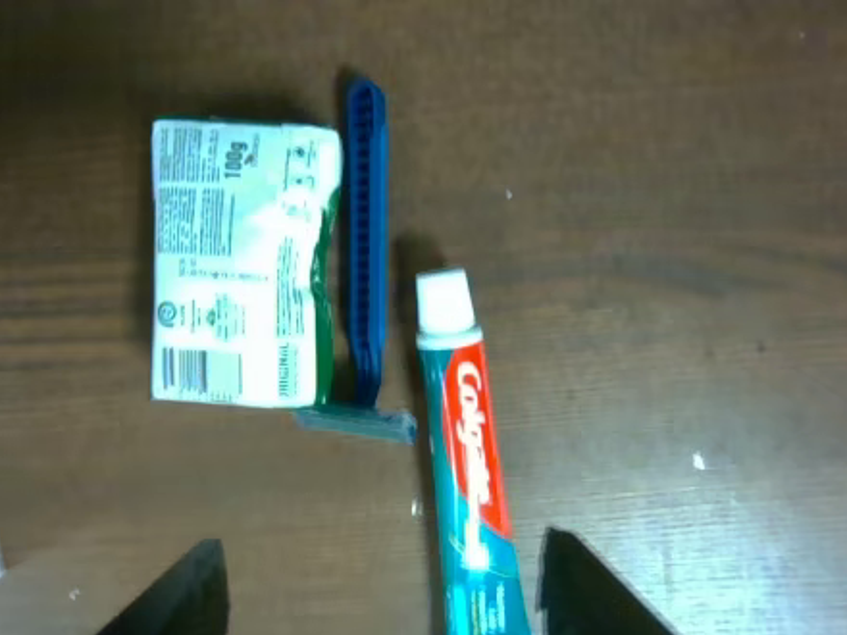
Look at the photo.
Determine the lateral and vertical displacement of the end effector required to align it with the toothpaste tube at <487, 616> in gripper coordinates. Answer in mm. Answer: right by 44 mm, down by 105 mm
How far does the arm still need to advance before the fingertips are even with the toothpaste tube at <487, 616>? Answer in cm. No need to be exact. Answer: 9 cm
